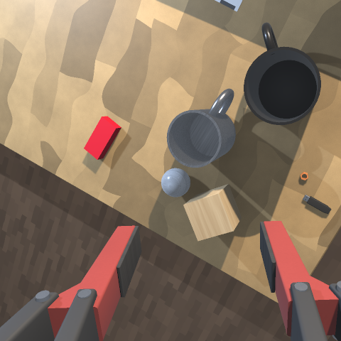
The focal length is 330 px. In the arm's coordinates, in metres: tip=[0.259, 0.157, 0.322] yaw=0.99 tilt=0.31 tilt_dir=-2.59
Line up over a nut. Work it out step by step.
Nut: pixel (302, 177)
Going straight down, the gripper lands at: (269, 153)
Error right in the image ≈ 0.046 m
Error up in the image ≈ -0.033 m
Image right, in the arm's axes = (cos(yaw), sin(yaw)) = (cos(0.99), sin(0.99)) = (0.549, 0.836)
Image up, in the arm's axes = (-sin(yaw), cos(yaw)) = (-0.836, 0.549)
Move = error right × image right + error up × image up = 0.046 × (0.549, 0.836) + (-0.033) × (-0.836, 0.549) = (0.053, 0.020) m
New position = tip + move = (0.259, 0.157) + (0.053, 0.020) = (0.312, 0.177) m
Distance to move = √(0.053² + 0.020²) = 0.057 m
Lined up before the move (within 0.02 m)? 0.057 ≥ 0.02, so no
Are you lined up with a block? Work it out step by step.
Block: pixel (213, 212)
Going straight down, the gripper lands at: (269, 153)
Error right in the image ≈ -0.069 m
Error up in the image ≈ -0.074 m
Image right, in the arm's axes = (cos(yaw), sin(yaw)) = (cos(0.99), sin(0.99)) = (0.549, 0.836)
Image up, in the arm's axes = (-sin(yaw), cos(yaw)) = (-0.836, 0.549)
Move = error right × image right + error up × image up = -0.069 × (0.549, 0.836) + (-0.074) × (-0.836, 0.549) = (0.024, -0.098) m
New position = tip + move = (0.259, 0.157) + (0.024, -0.098) = (0.283, 0.059) m
Distance to move = √(0.024² + (-0.098)²) = 0.101 m
Lined up (within 0.02 m)? 0.101 ≥ 0.02, so no
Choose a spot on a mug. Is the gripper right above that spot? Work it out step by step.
Mug: pixel (281, 83)
Going straight down, the gripper lands at: (269, 153)
Error right in the image ≈ 0.016 m
Error up in the image ≈ 0.094 m
Image right, in the arm's axes = (cos(yaw), sin(yaw)) = (cos(0.99), sin(0.99)) = (0.549, 0.836)
Image up, in the arm's axes = (-sin(yaw), cos(yaw)) = (-0.836, 0.549)
Move = error right × image right + error up × image up = 0.016 × (0.549, 0.836) + 0.094 × (-0.836, 0.549) = (-0.070, 0.065) m
New position = tip + move = (0.259, 0.157) + (-0.070, 0.065) = (0.189, 0.222) m
Distance to move = √((-0.070)² + 0.065²) = 0.096 m
Lined up (within 0.02 m)? 0.096 ≥ 0.02, so no
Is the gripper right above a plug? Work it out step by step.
Plug: pixel (317, 204)
Going straight down, the gripper lands at: (269, 153)
Error right in the image ≈ 0.064 m
Error up in the image ≈ -0.069 m
Image right, in the arm's axes = (cos(yaw), sin(yaw)) = (cos(0.99), sin(0.99)) = (0.549, 0.836)
Image up, in the arm's axes = (-sin(yaw), cos(yaw)) = (-0.836, 0.549)
Move = error right × image right + error up × image up = 0.064 × (0.549, 0.836) + (-0.069) × (-0.836, 0.549) = (0.093, 0.016) m
New position = tip + move = (0.259, 0.157) + (0.093, 0.016) = (0.352, 0.173) m
Distance to move = √(0.093² + 0.016²) = 0.094 m
Lined up (within 0.02 m)? 0.094 ≥ 0.02, so no
